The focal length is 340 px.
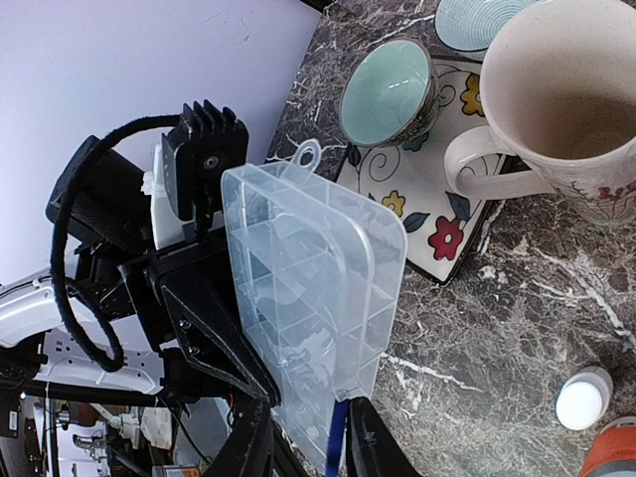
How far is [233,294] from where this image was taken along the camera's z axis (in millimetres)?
169

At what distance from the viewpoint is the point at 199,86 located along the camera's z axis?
0.587 metres

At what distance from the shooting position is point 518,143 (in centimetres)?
12.7

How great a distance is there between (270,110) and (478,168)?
50.8cm

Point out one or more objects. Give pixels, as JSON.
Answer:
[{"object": "black cable", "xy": [59, 260]}]

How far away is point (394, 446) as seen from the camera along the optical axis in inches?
2.59

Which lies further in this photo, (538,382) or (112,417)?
(112,417)

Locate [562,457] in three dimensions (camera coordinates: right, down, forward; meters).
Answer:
(0.184, 0.158, 0.162)

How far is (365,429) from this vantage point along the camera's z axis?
0.074 m

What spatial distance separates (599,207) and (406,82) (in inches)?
9.10

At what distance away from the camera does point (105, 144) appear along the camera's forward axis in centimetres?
14.0

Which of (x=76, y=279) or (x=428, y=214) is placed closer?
(x=76, y=279)

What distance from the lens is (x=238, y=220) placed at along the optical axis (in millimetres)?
113

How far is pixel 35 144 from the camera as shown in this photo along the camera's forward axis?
464mm

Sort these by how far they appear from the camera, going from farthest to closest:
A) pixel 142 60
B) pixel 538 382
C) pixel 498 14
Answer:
pixel 142 60
pixel 498 14
pixel 538 382

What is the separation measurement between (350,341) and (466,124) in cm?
27.8

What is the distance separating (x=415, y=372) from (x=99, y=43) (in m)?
0.697

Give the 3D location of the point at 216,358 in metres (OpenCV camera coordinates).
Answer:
(-0.050, 0.065, 0.173)
